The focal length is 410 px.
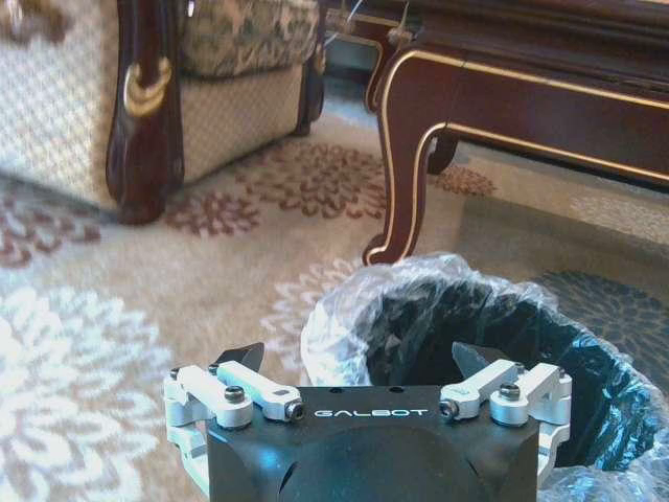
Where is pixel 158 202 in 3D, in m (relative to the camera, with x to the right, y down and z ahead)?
(-0.373, -0.115, 0.861)

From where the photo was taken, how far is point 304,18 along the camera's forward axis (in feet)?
3.538

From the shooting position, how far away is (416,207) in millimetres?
756

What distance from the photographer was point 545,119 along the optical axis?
61.1 centimetres

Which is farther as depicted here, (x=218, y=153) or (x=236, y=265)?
(x=218, y=153)

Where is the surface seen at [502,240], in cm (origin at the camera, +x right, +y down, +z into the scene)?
(43.1, -4.4, 106.3)

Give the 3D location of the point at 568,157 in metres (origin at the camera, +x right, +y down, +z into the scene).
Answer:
(0.359, -0.154, 0.632)

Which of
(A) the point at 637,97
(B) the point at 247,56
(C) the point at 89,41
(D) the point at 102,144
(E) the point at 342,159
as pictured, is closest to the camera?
(A) the point at 637,97

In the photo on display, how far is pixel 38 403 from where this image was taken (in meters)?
0.489

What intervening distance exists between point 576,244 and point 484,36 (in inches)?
29.49

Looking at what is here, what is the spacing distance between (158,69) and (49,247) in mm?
377

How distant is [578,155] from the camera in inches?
24.45

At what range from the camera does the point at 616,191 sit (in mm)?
1589

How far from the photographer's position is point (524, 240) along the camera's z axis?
1.090 m

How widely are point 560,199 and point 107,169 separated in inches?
53.97

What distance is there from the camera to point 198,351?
23.46 inches

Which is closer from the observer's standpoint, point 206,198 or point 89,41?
point 89,41

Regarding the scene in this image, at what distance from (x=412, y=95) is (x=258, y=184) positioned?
568mm

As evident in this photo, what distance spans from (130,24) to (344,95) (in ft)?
5.645

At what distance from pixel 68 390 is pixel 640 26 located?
2.767ft

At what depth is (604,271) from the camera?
3.296ft

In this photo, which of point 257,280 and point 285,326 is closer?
point 285,326

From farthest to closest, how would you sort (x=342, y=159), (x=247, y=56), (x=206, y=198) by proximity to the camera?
(x=342, y=159), (x=206, y=198), (x=247, y=56)
